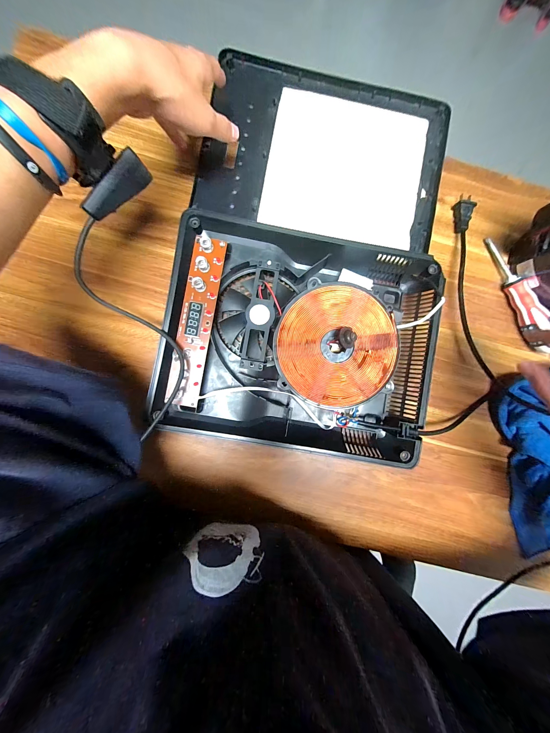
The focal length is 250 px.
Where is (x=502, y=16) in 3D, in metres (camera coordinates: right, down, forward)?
(1.209, -1.859, 1.331)

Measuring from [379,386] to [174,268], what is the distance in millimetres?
292

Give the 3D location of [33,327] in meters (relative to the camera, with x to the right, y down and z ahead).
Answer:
(-0.328, -0.053, 0.341)

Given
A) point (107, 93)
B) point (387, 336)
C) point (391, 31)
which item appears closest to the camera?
point (107, 93)

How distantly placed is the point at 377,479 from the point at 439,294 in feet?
0.87

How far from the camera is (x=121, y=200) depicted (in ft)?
0.78

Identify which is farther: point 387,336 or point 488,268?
point 488,268

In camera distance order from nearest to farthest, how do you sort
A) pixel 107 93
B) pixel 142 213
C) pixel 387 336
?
pixel 107 93, pixel 387 336, pixel 142 213

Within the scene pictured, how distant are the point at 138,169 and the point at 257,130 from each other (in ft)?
0.76

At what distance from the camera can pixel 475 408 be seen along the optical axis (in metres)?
0.37

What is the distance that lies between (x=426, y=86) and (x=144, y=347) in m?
2.43

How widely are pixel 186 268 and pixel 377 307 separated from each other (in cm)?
24.2

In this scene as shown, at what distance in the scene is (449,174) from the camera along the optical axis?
15.10 inches

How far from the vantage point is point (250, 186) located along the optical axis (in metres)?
0.36

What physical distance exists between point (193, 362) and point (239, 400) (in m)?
0.08

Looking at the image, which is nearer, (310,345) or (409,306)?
(310,345)

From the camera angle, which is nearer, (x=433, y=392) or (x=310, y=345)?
(x=310, y=345)

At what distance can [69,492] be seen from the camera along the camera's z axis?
201 millimetres

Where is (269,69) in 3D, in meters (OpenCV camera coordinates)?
(-0.008, -0.430, 0.363)

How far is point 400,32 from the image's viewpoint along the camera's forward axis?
147.7 centimetres

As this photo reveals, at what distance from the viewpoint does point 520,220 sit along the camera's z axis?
1.273ft

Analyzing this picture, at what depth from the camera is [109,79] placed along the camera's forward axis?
0.19 m

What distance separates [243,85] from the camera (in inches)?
14.48
